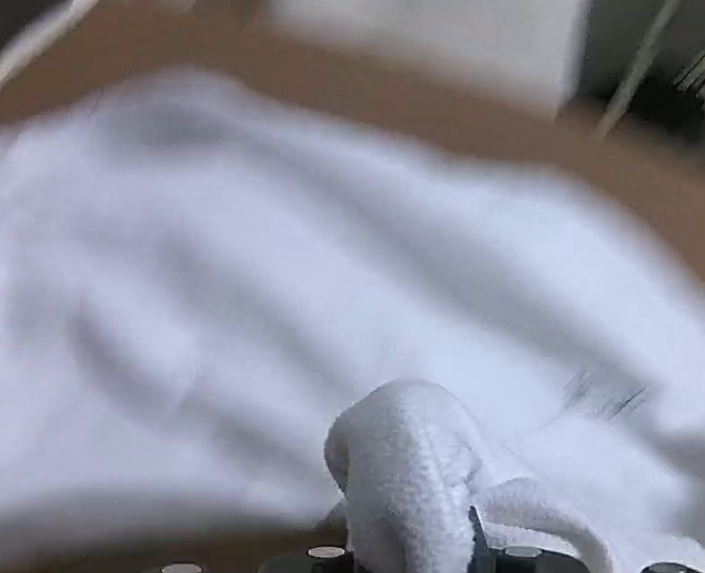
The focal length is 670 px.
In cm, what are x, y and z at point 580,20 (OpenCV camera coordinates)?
(29.3, -36.6, 81.8)

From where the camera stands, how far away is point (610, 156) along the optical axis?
2.371 ft

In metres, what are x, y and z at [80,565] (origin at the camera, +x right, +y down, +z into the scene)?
(-0.122, 0.116, 0.258)

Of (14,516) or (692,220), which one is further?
(692,220)

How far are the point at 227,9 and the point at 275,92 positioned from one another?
0.918ft

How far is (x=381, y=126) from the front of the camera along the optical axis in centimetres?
60.9

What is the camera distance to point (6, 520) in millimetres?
262

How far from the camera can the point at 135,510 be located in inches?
11.09

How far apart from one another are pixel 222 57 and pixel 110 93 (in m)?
0.139

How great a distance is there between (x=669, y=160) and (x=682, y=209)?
12.9 cm

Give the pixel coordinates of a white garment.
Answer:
[267,315]

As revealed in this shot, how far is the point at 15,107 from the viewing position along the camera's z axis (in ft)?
1.641

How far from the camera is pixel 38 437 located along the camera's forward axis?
29.8 centimetres

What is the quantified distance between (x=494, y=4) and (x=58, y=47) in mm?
530

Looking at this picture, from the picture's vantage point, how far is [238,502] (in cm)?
29.7

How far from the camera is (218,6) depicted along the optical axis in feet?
2.687
